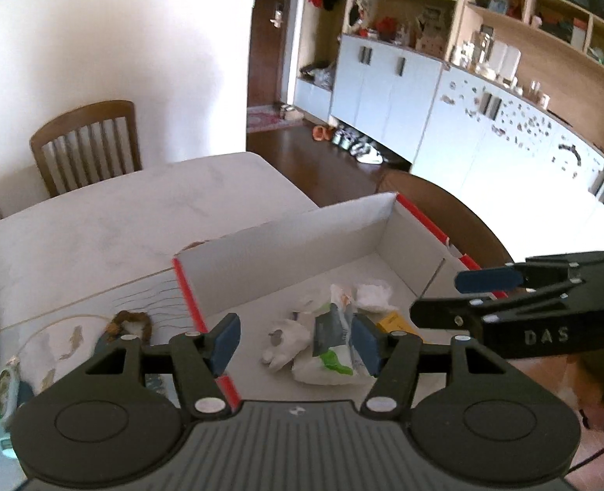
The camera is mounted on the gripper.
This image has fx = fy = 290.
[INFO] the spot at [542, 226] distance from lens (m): 1.27
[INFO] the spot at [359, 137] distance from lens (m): 2.36
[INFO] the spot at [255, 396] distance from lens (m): 0.26
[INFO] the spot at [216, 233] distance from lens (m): 0.43
